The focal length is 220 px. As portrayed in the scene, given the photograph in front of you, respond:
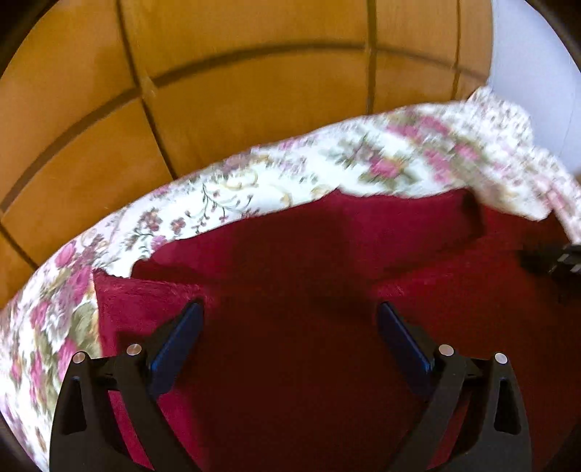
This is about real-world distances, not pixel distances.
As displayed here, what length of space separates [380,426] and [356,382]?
0.03 m

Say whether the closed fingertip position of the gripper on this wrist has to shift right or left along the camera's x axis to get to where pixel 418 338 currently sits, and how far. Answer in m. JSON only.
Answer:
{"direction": "right", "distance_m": 0.054}

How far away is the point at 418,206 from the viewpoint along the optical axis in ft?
0.60

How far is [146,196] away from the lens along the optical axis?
25.3 cm

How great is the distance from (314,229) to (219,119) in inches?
9.26

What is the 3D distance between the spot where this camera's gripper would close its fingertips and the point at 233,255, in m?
0.06

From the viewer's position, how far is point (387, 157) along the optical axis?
0.24 metres

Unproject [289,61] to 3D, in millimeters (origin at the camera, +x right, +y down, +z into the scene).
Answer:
(-2, -277, 259)

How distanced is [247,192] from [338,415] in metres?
0.20

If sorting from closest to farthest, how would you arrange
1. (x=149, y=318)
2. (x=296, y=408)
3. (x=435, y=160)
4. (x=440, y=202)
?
(x=296, y=408) < (x=149, y=318) < (x=440, y=202) < (x=435, y=160)

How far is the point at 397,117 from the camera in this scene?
1.076ft

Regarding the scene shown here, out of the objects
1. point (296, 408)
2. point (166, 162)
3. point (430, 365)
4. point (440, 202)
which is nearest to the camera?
point (430, 365)

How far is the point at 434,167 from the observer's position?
0.24m

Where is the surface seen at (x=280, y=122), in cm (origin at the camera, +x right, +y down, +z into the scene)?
(-1.7, -19.9, 33.0)

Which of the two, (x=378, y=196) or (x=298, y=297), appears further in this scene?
(x=378, y=196)

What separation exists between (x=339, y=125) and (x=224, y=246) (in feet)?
0.82

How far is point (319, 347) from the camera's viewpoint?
121 millimetres

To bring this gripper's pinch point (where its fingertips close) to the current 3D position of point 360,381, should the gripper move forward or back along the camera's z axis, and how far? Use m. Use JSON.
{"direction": "back", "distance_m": 0.025}

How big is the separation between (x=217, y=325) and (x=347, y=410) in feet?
0.31

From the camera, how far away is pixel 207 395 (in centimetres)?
10.2

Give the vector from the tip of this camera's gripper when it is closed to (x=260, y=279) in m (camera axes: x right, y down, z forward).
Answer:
(-0.021, -0.009, 0.024)

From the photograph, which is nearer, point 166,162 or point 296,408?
point 296,408

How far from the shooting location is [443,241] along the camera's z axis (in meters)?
0.16

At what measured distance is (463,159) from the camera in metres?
0.26

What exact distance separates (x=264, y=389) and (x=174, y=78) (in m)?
0.34

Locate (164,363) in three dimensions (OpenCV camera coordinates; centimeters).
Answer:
(-4.7, 4.5, 6.5)
